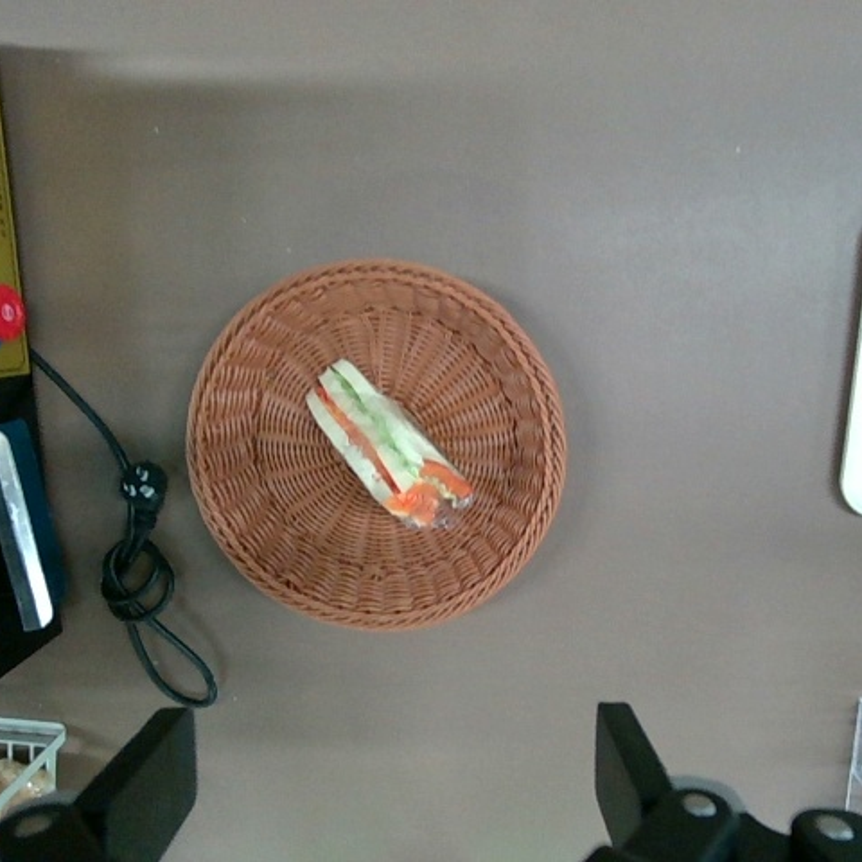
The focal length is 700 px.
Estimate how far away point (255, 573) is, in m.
0.552
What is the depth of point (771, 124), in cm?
55.8
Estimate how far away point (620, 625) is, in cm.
61.9
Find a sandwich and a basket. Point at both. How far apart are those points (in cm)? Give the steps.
Sandwich: at (388, 446), depth ≈ 53.7 cm
Basket: at (259, 466), depth ≈ 57.6 cm
Gap in the image plane ≈ 11.5 cm
Depth gap = 57.6 - 53.7 = 3.9 cm
Straight-line distance = √(gap in the image plane² + depth gap²) = √(11.5² + 3.9²) = 12.1 cm
